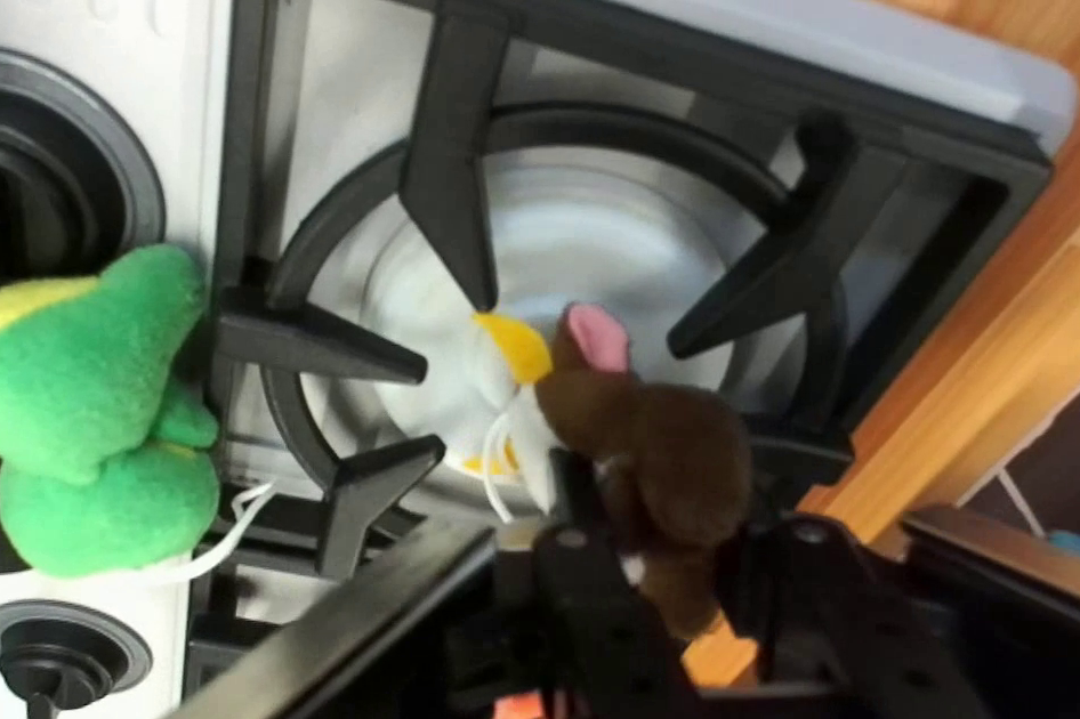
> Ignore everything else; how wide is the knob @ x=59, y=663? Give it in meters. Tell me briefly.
From the image, the width of the knob @ x=59, y=663 is estimated at 0.031m.
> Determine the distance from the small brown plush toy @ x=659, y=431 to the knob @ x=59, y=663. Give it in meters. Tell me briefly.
The distance of the small brown plush toy @ x=659, y=431 from the knob @ x=59, y=663 is about 0.190m.
